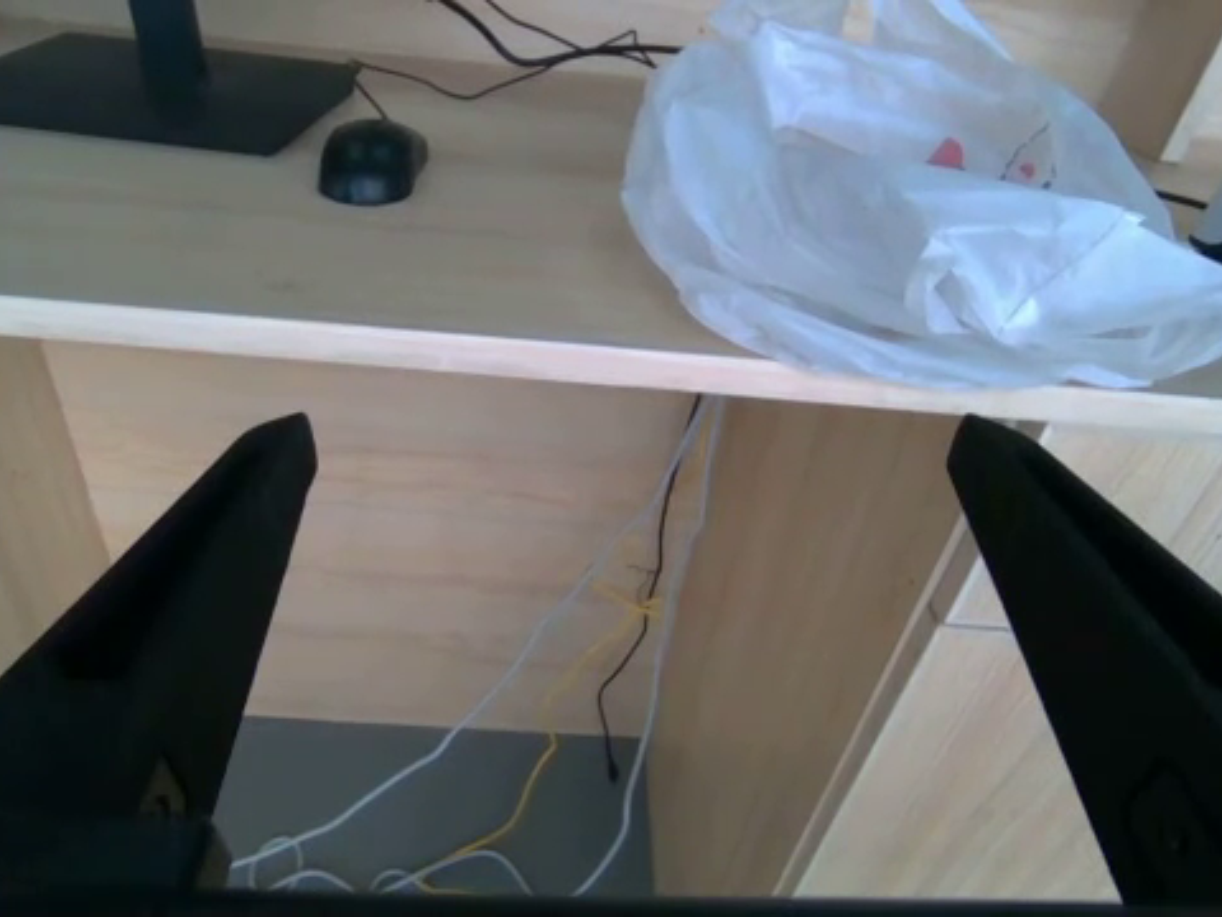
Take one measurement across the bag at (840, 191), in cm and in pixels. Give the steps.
Physical span: about 23.4 cm
Edges: (622, 189), (1154, 196)
Span in the image = sqrt((1154 - 622)^2 + (196 - 189)^2) = 532 px
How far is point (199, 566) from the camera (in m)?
0.092
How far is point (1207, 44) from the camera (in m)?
0.624
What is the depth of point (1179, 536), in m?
0.392
